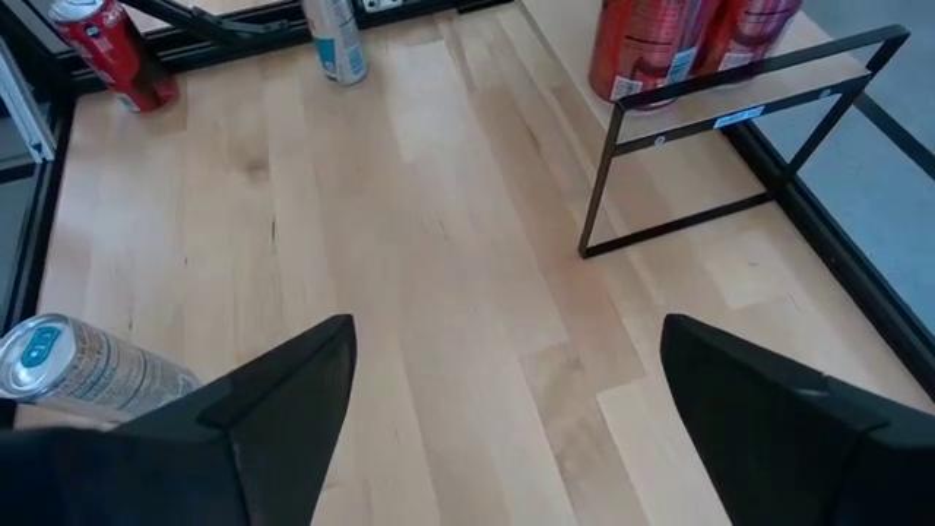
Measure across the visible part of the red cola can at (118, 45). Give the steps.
Physical size ≈ 6.2 cm
Edge pixels: (94, 69), (136, 30)
Size in the image = sqrt((136 - 94)^2 + (69 - 30)^2) = 57 px
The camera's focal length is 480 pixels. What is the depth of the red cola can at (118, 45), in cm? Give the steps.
Depth = focal length * physical size / size in the image = 480 * 6.2 / 57 = 52.2 cm
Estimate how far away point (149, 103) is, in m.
0.57
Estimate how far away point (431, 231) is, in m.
0.47
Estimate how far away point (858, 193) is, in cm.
144.6
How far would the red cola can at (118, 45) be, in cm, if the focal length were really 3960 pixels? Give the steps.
Depth = focal length * physical size / size in the image = 3960 * 6.2 / 57 = 430.7 cm
